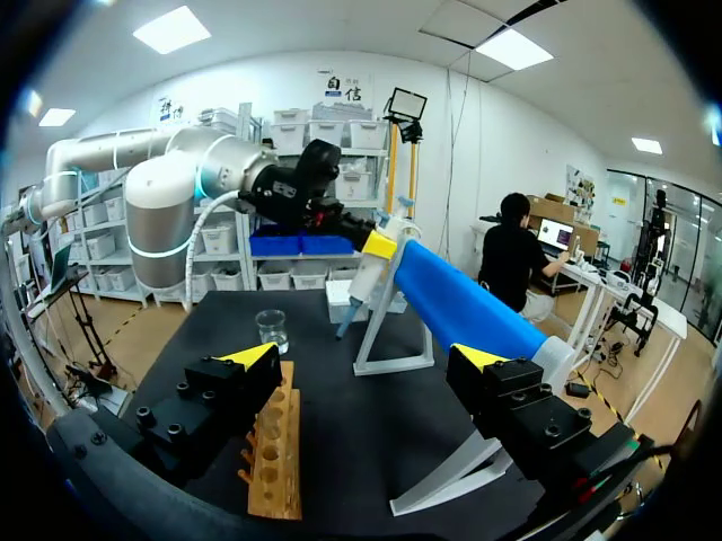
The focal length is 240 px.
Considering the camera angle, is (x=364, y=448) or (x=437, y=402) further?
(x=437, y=402)

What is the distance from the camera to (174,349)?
0.41 m

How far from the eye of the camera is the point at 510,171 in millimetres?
2518

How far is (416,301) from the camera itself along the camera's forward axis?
281mm

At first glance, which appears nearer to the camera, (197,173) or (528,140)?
(197,173)

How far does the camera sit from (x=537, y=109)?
226.5cm

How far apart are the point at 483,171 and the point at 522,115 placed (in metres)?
1.23

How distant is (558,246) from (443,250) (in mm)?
1383

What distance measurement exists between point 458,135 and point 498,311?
2.76 meters

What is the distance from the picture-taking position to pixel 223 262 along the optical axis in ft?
6.94

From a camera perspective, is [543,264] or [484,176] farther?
[484,176]

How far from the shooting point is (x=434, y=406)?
1.147 feet

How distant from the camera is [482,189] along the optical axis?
253.6 centimetres

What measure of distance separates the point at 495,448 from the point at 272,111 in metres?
2.62

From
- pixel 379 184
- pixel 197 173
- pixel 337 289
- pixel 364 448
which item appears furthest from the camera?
pixel 379 184

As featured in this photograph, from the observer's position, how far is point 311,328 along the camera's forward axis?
0.57 metres

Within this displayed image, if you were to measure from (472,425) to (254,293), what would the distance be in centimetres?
71.6

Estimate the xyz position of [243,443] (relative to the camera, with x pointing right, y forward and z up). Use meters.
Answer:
(-0.186, 0.247, -0.274)

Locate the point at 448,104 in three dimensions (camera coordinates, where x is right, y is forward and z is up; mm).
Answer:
(931, 2130, 1794)

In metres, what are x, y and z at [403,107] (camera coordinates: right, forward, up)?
(0.270, 1.438, 1.122)

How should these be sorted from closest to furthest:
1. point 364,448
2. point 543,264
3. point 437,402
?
1. point 364,448
2. point 437,402
3. point 543,264

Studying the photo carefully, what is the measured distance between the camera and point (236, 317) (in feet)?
1.93

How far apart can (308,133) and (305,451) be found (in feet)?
6.74
